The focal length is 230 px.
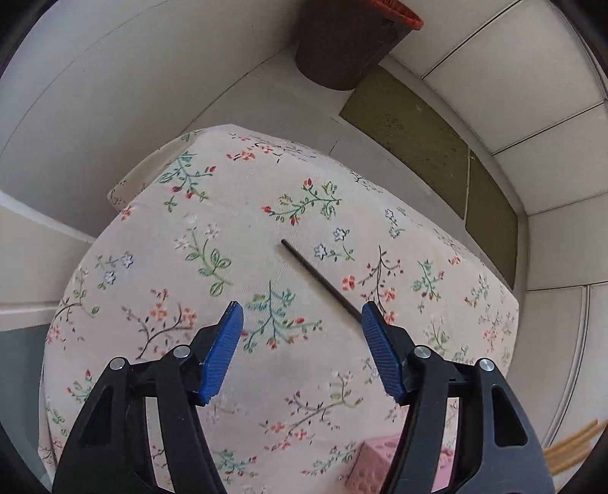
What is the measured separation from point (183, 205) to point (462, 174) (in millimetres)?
848

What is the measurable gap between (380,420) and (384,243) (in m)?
0.166

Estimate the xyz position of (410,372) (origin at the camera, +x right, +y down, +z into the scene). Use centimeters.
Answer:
(3.6, 4.2, 6.5)

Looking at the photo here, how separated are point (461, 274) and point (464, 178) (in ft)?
2.186

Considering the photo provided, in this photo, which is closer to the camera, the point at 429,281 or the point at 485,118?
the point at 429,281

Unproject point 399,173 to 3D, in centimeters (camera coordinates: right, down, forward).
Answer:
(24.8, -19.6, 55.0)

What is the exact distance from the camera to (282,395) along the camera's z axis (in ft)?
0.487

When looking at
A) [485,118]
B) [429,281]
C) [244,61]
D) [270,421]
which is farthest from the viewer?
[485,118]

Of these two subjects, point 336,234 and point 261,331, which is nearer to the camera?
point 261,331

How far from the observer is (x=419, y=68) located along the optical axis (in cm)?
52.8

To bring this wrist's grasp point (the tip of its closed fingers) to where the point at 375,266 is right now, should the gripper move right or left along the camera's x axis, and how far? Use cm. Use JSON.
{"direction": "right", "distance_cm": 5.6}

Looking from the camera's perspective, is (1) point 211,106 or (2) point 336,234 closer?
(2) point 336,234

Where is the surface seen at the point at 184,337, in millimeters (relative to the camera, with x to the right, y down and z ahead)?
(-81, 60, 135)

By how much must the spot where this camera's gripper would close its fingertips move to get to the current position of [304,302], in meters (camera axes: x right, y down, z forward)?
(0.001, 0.003, 0.030)

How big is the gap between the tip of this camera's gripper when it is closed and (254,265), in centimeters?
4.7

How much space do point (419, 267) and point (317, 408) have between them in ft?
0.480

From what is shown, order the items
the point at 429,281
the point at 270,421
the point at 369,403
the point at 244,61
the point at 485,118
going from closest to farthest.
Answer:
1. the point at 270,421
2. the point at 369,403
3. the point at 429,281
4. the point at 244,61
5. the point at 485,118

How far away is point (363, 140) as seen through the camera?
1.734 ft

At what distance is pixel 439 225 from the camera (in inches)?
22.57

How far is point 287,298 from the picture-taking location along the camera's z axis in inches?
6.21

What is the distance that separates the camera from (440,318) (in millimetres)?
192

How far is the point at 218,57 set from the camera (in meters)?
0.298

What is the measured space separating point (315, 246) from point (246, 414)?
5.44 inches

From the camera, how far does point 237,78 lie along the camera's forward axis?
1.413 feet

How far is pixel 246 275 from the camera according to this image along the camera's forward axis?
152 millimetres

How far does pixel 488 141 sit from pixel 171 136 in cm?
100.2

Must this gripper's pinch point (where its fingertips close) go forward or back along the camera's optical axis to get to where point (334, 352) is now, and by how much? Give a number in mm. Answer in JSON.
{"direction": "forward", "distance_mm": 32}
